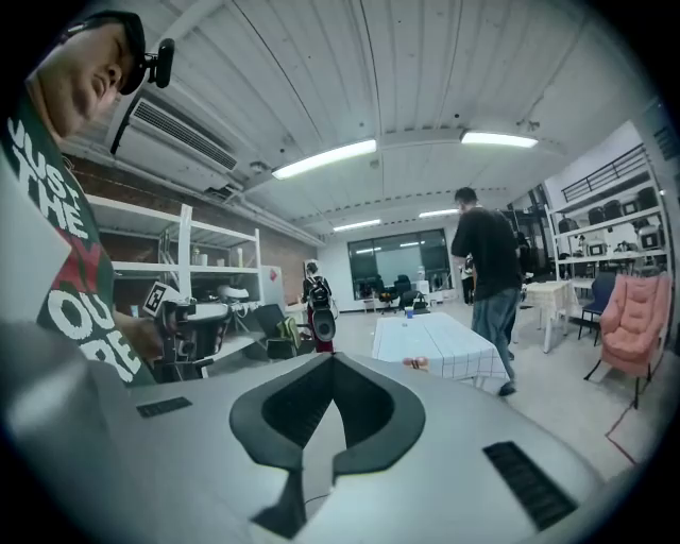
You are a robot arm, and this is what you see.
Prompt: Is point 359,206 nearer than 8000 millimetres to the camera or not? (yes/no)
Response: Yes.

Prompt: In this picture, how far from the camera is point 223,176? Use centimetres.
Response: Around 154.0 centimetres.

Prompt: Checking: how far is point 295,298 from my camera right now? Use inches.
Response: Around 158.3 inches.

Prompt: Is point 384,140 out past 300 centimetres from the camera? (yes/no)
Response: No.

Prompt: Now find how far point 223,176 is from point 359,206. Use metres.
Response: Around 2.831 metres.

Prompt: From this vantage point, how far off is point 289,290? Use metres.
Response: Around 3.773 metres.

